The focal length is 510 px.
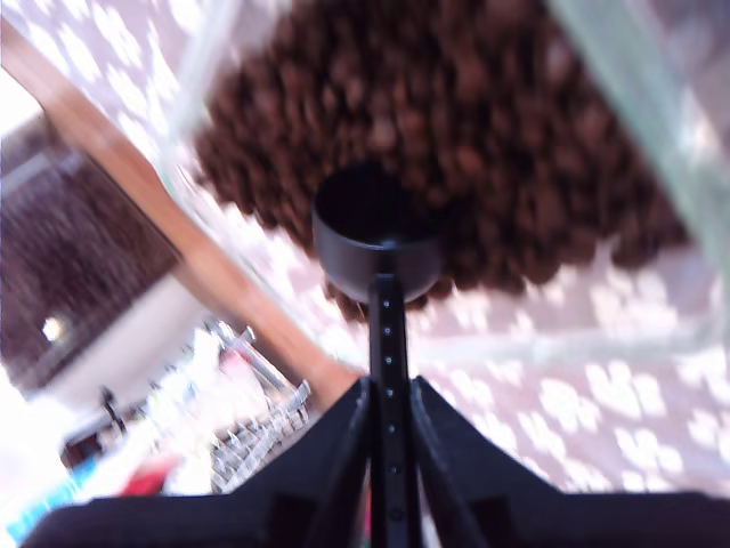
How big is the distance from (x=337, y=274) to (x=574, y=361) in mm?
136

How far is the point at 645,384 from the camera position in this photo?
0.218 m

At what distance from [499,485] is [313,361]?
1.449ft

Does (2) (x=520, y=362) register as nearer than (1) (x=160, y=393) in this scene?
Yes

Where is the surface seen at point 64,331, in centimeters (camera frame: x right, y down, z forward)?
(-27.4, 4.6, 46.1)

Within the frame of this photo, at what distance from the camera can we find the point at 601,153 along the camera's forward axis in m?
0.113

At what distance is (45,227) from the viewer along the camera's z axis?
0.448m

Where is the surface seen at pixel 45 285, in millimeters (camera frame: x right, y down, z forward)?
(-284, 5, 449)

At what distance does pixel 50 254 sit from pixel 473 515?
1.579 feet

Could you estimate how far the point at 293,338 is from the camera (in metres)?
0.496

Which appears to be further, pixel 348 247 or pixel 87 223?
pixel 87 223

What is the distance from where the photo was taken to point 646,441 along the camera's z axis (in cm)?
24.8

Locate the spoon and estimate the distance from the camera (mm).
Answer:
(384,343), 128 mm

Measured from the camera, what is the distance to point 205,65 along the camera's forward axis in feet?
0.805

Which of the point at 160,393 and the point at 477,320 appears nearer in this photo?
the point at 477,320

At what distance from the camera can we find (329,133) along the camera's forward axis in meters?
0.164

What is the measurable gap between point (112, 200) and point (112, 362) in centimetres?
18.8

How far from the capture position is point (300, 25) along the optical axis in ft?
0.464
